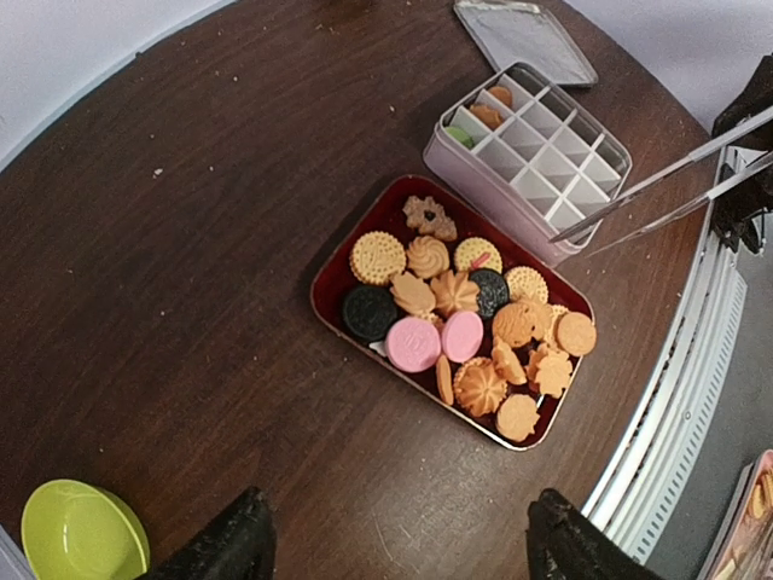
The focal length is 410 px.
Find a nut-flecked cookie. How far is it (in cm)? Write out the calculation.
Pixel: (377, 259)
Opposite edges: (357, 278), (396, 239)
Span in the image = sqrt((396 - 357)**2 + (278 - 239)**2) = 55 px
Real span ~ 4.9 cm
Depth = focal length * real span / span in the image = 410 * 4.9 / 55 = 36.5 cm
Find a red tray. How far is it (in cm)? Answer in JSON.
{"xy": [384, 216], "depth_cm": 36.5}
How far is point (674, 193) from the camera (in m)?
0.49
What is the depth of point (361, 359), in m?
0.33
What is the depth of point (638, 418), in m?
0.38
